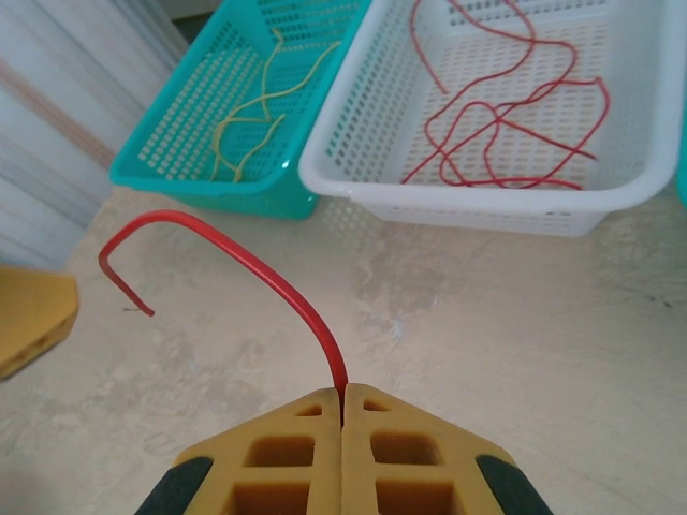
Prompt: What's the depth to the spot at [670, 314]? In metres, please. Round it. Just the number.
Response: 0.30

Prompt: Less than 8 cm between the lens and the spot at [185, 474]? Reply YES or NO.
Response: YES

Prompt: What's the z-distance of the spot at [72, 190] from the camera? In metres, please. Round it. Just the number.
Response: 0.69

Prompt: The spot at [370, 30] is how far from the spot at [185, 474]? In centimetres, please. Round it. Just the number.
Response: 46

